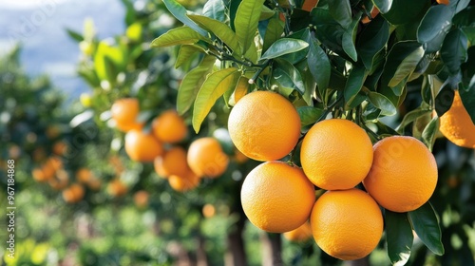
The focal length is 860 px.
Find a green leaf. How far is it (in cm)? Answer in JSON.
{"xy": [318, 66], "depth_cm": 86.0}
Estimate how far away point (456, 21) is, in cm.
79.9
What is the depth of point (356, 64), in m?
0.887
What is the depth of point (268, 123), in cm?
86.0
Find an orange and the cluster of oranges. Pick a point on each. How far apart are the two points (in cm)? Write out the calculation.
Orange: pixel (401, 174), depth ≈ 86.5 cm
Cluster of oranges: pixel (327, 171), depth ≈ 85.0 cm
Gap across the image ≈ 7.6 cm
Depth gap = 86.5 - 85.0 = 1.5 cm
Straight-line distance = √(gap across the image² + depth gap²) = √(7.6² + 1.5²) = 7.7 cm
